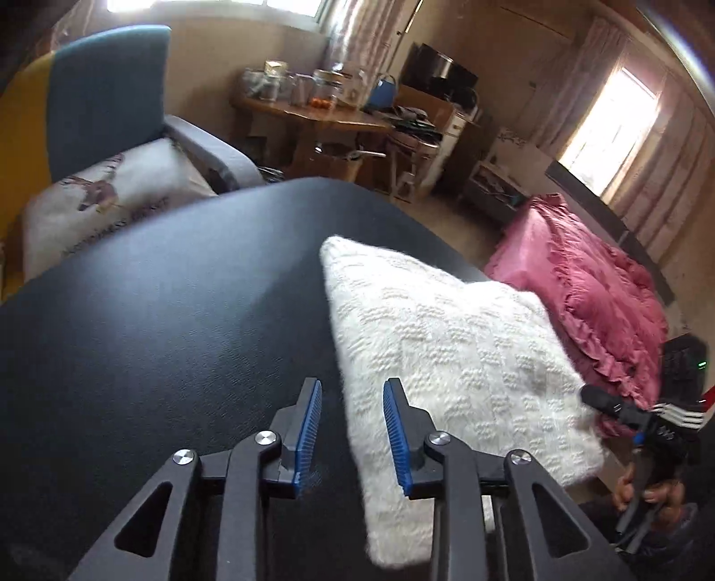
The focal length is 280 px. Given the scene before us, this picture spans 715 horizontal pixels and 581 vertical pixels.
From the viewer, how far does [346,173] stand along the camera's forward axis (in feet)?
3.193

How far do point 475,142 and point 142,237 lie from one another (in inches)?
96.80

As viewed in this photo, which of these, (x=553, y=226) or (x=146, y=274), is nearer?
(x=146, y=274)

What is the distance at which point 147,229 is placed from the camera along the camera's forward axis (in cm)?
26.5

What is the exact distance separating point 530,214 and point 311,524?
1.638m

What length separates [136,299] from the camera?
8.23 inches

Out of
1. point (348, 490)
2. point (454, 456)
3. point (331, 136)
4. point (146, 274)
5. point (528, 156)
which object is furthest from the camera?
point (528, 156)

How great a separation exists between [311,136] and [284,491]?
0.953 meters

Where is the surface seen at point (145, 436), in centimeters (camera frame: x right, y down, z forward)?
(-15.2, 9.4, 14.6)

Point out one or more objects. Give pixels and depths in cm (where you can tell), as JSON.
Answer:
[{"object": "white knitted sweater", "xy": [451, 358], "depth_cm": 18.6}, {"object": "pink bedspread", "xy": [594, 304]}, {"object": "blue-and-yellow armchair", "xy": [107, 94]}]

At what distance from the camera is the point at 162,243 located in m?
0.260

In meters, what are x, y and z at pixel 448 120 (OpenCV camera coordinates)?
(0.624, -1.203, 1.372)

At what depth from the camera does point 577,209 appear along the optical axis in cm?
159.6

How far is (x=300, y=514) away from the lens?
15.1cm

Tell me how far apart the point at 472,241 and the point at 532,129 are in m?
1.274

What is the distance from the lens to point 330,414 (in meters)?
0.208

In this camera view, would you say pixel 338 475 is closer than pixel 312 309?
Yes

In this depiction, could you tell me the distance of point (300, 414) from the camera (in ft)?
0.298
